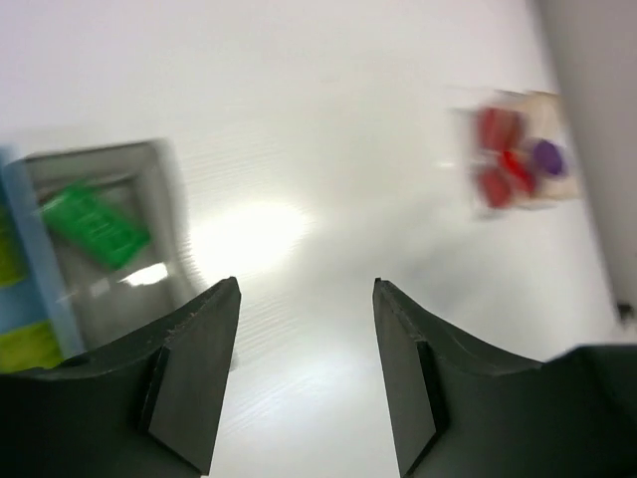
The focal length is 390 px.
Width-wise, the green lego seen at 76,213 comes in at 0.033 m.
